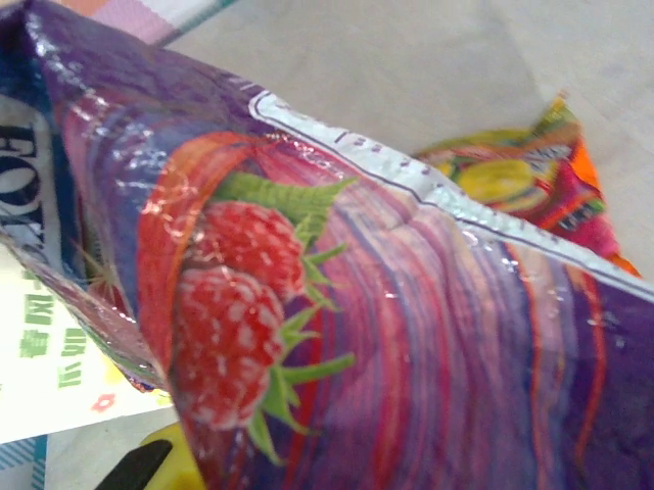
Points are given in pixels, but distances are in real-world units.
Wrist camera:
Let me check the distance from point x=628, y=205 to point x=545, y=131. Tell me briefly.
I get 7.5 cm.

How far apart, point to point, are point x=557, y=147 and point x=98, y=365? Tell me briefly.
Looks like 36.8 cm.

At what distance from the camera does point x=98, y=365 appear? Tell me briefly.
It's roughly 30.4 cm from the lens.

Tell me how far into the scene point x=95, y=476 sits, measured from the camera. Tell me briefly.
About 55.1 cm from the camera.

